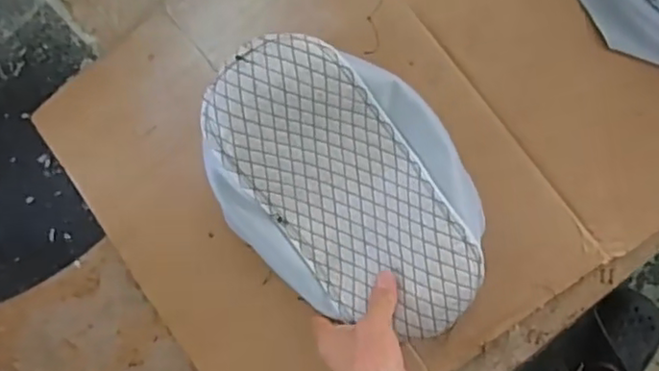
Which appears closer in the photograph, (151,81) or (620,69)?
(620,69)

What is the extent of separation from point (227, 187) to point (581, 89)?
0.36 meters

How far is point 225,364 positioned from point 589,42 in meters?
0.50

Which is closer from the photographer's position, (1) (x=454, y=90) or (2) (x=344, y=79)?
(2) (x=344, y=79)

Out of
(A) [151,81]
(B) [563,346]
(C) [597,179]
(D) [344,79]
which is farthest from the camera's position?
(B) [563,346]

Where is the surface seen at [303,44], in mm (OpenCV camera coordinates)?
(-23, -124, 553)

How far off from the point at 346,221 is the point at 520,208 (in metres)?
0.18

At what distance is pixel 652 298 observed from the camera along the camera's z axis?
4.269 ft

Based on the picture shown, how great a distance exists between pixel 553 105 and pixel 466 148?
0.314ft

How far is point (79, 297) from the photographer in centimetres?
69.6

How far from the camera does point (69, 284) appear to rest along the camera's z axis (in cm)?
69.8

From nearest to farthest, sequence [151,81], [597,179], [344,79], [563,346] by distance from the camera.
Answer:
[344,79], [597,179], [151,81], [563,346]

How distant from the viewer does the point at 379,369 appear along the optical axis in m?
0.52

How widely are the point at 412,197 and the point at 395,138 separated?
59mm

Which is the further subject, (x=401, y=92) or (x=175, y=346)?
(x=175, y=346)

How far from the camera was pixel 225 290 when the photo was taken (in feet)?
2.20

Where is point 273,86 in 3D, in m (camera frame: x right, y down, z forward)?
(-0.049, -0.087, 0.550)

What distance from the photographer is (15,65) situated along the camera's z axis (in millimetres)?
734

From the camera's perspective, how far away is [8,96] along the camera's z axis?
73.2 centimetres

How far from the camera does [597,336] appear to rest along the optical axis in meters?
1.22

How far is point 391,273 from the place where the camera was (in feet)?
1.92

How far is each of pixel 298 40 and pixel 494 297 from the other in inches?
12.49

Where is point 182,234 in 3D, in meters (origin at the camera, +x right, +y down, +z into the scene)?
(-0.160, 0.054, 0.680)
